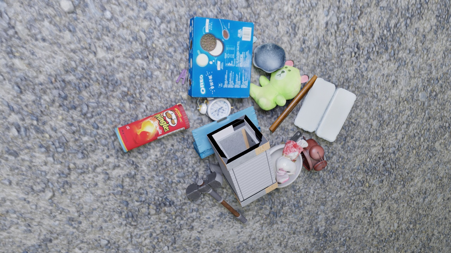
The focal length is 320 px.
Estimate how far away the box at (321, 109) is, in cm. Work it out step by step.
Edges: (333, 84), (309, 132)
Actual size ≈ 20.8 cm
Size in the image = √((333 - 309)² + (132 - 84)²) = 54 px
Distance = focal length · actual size / size in the image = 320 · 20.8 / 54 = 123.3 cm
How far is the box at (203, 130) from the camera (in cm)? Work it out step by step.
Edges: (193, 145), (257, 119)
Actual size ≈ 23.7 cm
Size in the image = √((257 - 193)² + (145 - 119)²) = 69 px
Distance = focal length · actual size / size in the image = 320 · 23.7 / 69 = 109.9 cm
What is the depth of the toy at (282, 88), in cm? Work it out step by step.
Edges: (256, 103), (298, 69)
Actual size ≈ 18.5 cm
Size in the image = √((298 - 256)² + (103 - 69)²) = 54 px
Distance = focal length · actual size / size in the image = 320 · 18.5 / 54 = 109.6 cm
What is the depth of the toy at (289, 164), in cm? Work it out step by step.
Edges: (299, 139), (279, 184)
Actual size ≈ 17.7 cm
Size in the image = √((299 - 279)² + (184 - 139)²) = 49 px
Distance = focal length · actual size / size in the image = 320 · 17.7 / 49 = 115.6 cm
